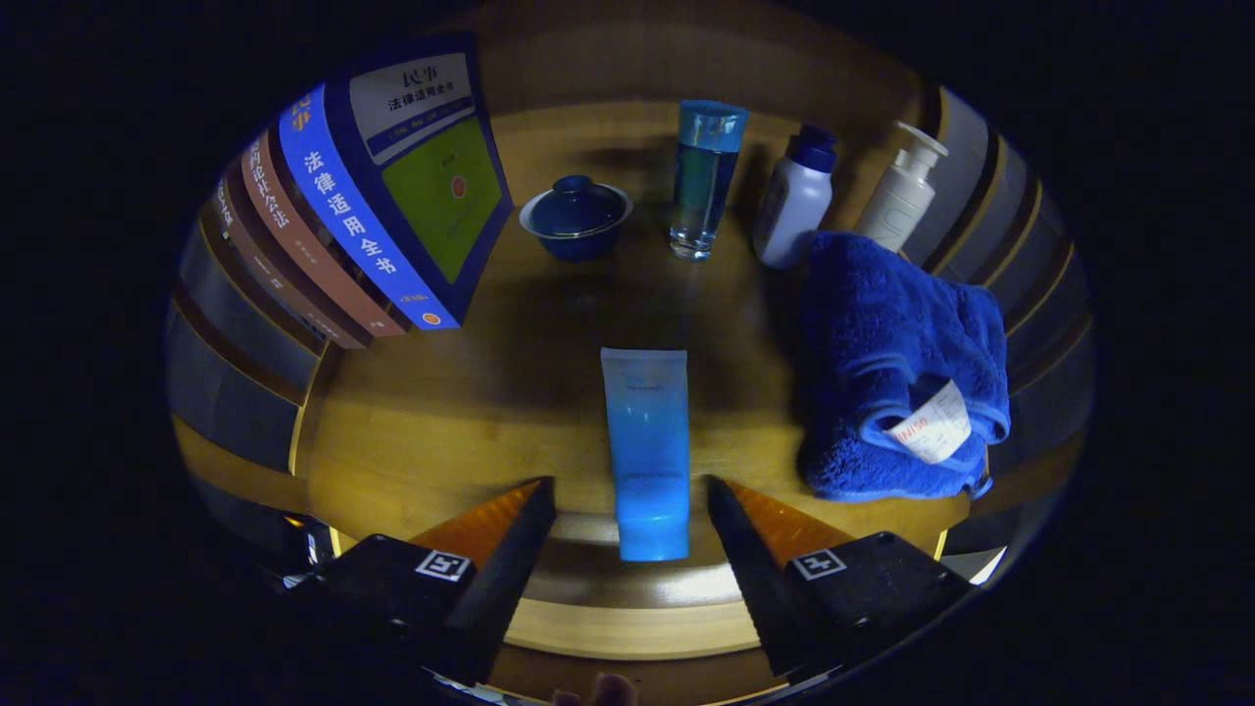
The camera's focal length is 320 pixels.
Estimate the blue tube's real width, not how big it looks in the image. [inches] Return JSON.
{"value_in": 1.4}
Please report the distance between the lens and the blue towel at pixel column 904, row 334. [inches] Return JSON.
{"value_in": 4.1}
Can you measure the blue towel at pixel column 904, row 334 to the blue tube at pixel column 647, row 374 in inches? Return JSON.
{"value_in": 5.1}
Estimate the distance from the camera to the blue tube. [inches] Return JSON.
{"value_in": 6.4}
